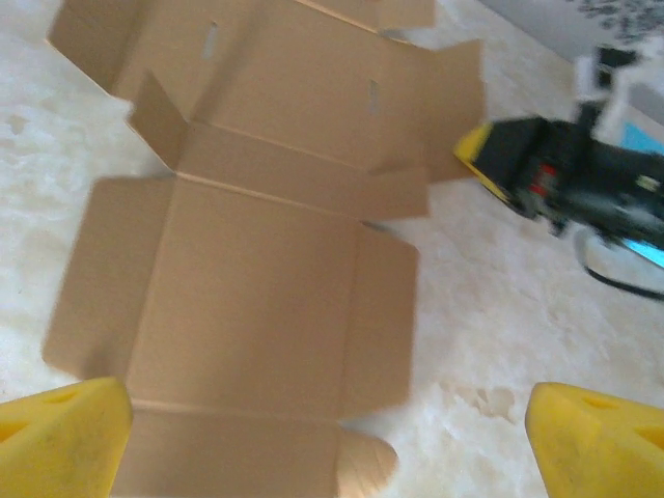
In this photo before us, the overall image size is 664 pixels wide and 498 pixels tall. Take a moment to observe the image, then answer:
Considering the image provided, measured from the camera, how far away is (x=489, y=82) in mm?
438

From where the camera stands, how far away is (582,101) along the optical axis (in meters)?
0.289

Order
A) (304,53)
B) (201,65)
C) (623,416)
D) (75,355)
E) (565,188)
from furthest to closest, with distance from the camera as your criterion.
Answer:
1. (304,53)
2. (201,65)
3. (565,188)
4. (75,355)
5. (623,416)

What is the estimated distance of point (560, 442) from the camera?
0.082 m

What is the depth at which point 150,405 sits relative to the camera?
0.248 m

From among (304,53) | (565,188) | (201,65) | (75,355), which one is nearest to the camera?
(75,355)

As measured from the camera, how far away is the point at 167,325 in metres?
0.262

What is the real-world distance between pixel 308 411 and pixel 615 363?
31.8 cm

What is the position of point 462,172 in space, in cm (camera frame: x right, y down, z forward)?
(11.8, -6.8, 35.0)

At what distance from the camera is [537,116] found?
11.58 inches

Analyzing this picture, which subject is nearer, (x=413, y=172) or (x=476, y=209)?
(x=413, y=172)

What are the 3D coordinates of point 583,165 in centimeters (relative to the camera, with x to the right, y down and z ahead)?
(17.2, -5.8, 26.9)

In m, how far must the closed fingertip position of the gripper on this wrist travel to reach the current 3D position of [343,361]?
0.202

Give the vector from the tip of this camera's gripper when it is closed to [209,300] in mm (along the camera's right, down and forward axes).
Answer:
(-79, -2, 180)

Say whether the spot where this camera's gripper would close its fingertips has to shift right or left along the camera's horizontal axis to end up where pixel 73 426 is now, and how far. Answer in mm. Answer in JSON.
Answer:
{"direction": "left", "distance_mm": 47}

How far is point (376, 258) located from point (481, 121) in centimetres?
15.6

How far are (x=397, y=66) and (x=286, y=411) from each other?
0.325m

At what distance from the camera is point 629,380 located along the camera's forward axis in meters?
0.396

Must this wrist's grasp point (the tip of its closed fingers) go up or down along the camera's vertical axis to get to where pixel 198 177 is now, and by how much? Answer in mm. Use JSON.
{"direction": "up", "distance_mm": 87}

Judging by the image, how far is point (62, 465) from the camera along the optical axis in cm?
7.2

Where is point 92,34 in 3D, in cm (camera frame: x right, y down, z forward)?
(-16.0, -15.0, 27.8)

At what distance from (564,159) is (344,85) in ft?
0.639

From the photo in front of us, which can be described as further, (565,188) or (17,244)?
(565,188)

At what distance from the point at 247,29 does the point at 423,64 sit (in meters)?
0.176

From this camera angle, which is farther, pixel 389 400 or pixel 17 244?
pixel 389 400

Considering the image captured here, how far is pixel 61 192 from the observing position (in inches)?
10.31

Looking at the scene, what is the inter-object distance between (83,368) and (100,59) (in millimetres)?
208
